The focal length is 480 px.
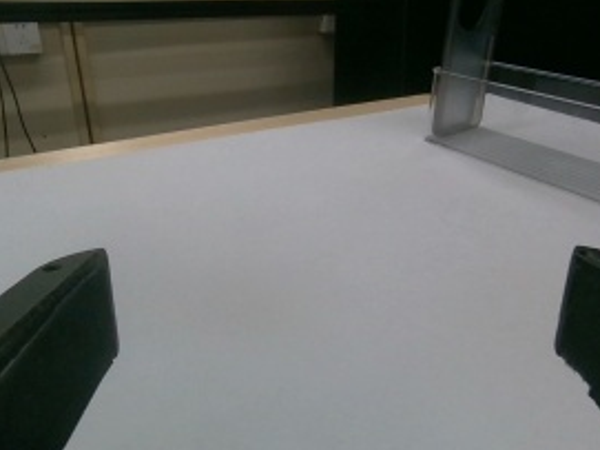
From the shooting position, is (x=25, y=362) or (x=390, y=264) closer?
(x=25, y=362)

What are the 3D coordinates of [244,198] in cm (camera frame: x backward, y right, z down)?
(-37.3, -4.3, -2.0)

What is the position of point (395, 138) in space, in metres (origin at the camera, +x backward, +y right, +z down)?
(-0.505, 0.098, -0.090)

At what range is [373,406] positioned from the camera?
203mm

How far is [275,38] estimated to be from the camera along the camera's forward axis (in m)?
1.755

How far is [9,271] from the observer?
274 mm

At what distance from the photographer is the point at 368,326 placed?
24.9cm

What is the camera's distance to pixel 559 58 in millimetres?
1089

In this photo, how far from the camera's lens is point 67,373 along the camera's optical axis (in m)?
0.072

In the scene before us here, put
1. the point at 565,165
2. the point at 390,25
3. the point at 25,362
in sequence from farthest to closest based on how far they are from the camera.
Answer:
the point at 390,25 > the point at 565,165 > the point at 25,362

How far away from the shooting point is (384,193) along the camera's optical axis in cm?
39.1

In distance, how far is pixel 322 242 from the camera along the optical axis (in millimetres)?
322

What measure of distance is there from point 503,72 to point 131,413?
1.576 ft

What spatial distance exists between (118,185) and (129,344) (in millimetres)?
189

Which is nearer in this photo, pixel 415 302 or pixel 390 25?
pixel 415 302

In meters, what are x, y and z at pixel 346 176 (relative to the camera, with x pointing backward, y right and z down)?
(-0.420, 0.040, -0.042)

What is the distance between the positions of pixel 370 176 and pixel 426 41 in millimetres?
1213

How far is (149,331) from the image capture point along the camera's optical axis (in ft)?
0.778

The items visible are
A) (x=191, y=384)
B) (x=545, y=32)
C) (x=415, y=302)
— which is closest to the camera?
(x=191, y=384)

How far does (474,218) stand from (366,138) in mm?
174

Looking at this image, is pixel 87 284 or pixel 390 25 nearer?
pixel 87 284

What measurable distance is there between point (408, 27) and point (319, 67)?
0.501 m

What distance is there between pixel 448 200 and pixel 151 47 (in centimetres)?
135.9
